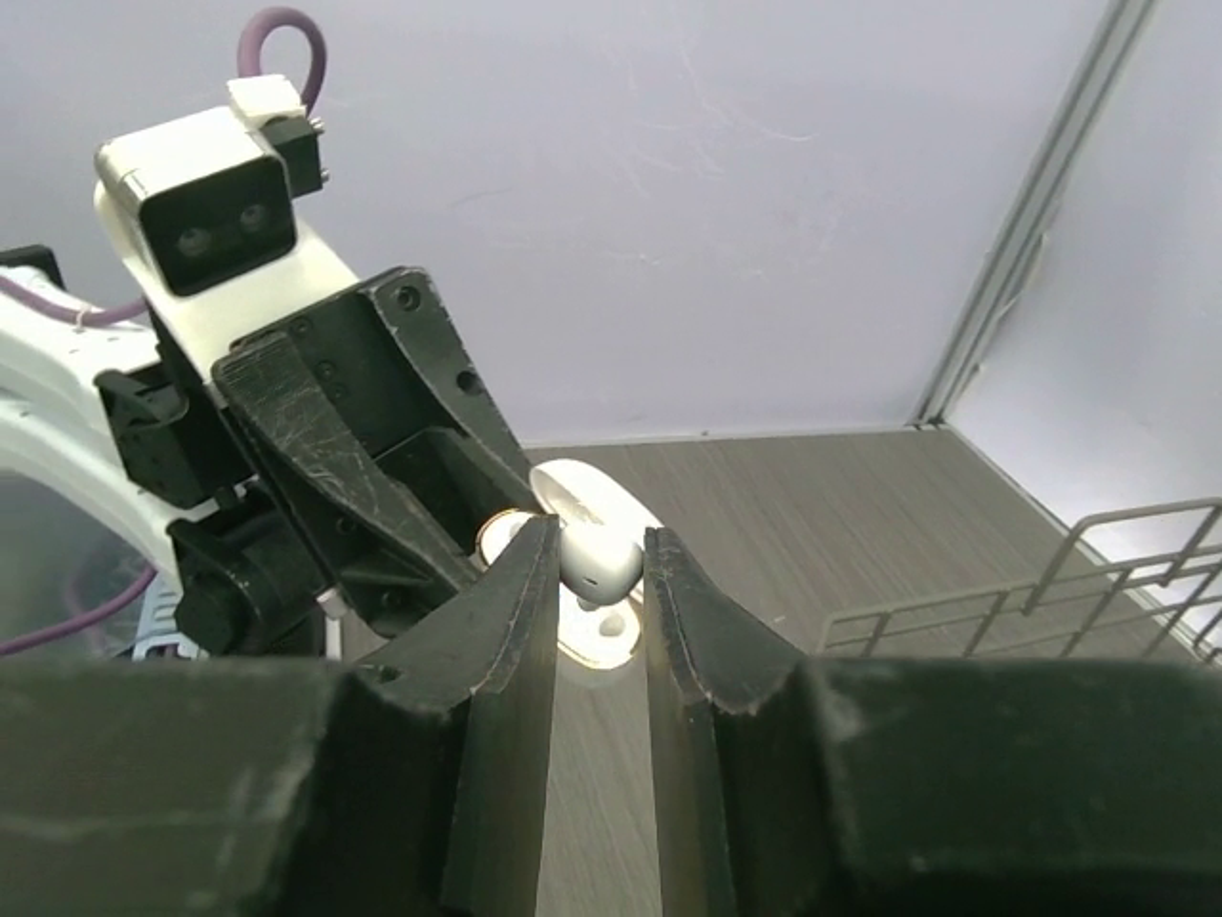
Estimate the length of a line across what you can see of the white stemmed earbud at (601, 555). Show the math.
Actual size ≈ 1.6 cm
Endpoints: (601, 526), (601, 606)
Apparent size = 606 − 526 = 80 px
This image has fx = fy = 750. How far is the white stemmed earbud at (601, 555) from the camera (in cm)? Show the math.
Depth = focal length × actual size / apparent size = 750 × 1.6 / 80 = 15.0 cm
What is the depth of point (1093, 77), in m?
0.717
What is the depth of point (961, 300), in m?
0.865
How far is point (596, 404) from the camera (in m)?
0.810
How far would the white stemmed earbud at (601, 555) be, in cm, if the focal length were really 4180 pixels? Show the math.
Depth = focal length × actual size / apparent size = 4180 × 1.6 / 80 = 83.6 cm
